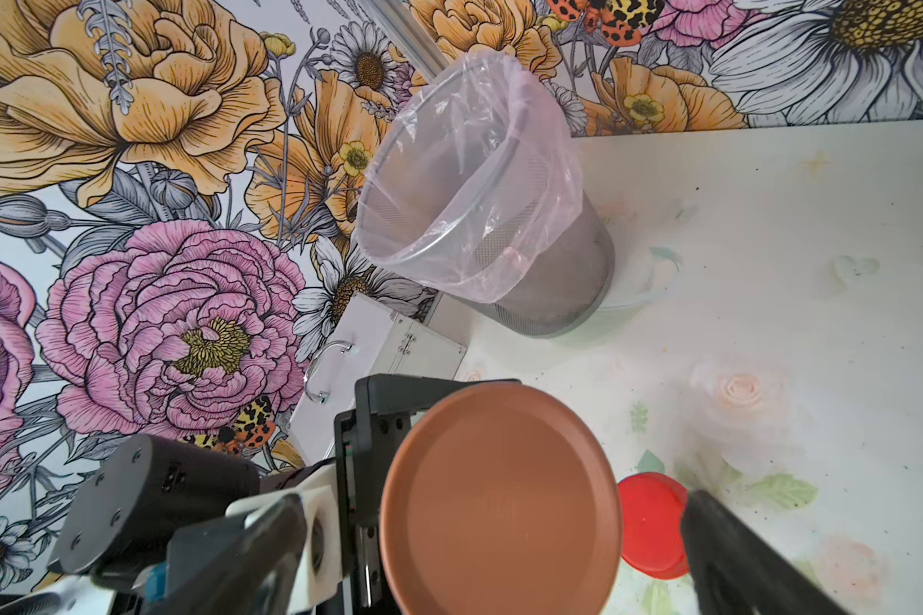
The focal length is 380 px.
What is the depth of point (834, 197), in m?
0.43
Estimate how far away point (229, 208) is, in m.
0.57
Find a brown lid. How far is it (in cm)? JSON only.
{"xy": [500, 526], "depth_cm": 12.6}
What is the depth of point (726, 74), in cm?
47.9
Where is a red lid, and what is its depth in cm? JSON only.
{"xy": [651, 493], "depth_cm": 30.6}
